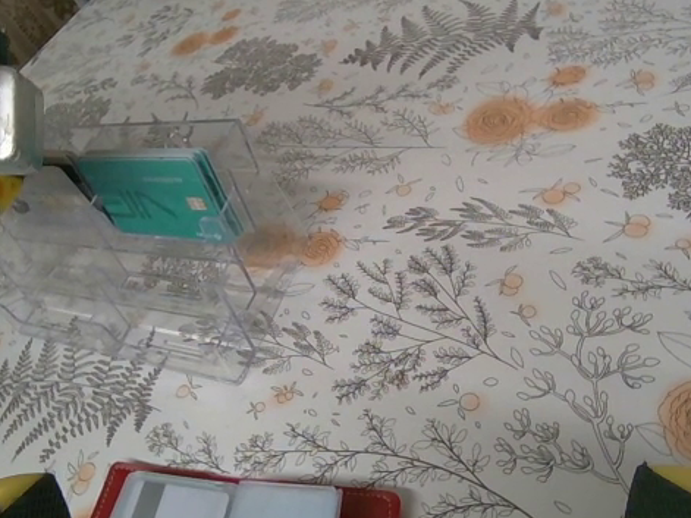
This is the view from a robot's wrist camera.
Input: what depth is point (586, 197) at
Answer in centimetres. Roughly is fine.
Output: 31
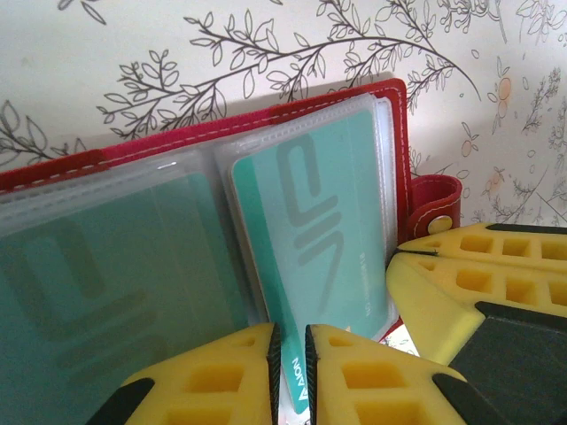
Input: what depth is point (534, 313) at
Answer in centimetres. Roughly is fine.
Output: 9
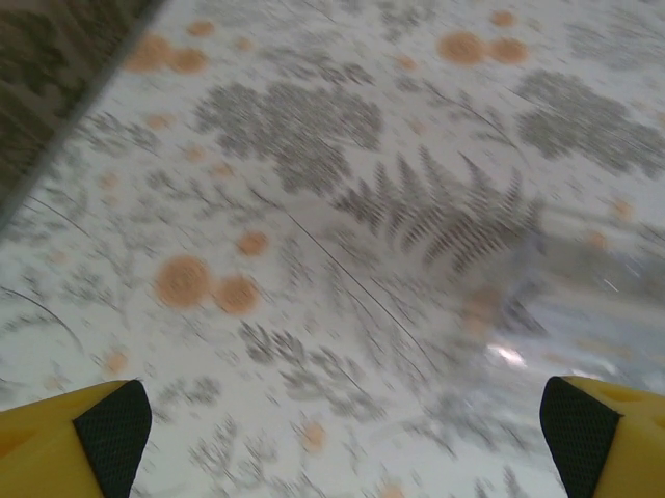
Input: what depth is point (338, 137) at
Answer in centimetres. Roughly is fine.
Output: 32
